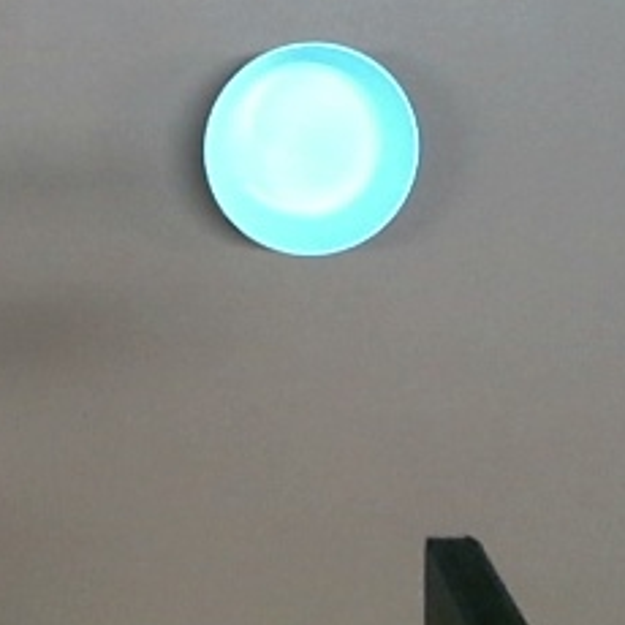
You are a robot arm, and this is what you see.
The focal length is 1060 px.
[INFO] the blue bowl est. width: 4.6 inches
